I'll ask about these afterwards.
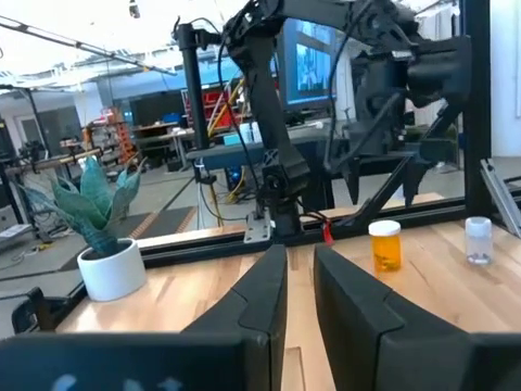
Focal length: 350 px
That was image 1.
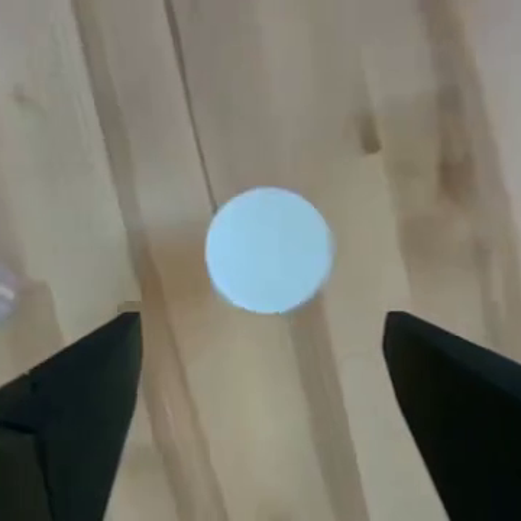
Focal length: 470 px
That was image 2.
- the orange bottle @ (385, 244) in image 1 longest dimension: 0.074 metres
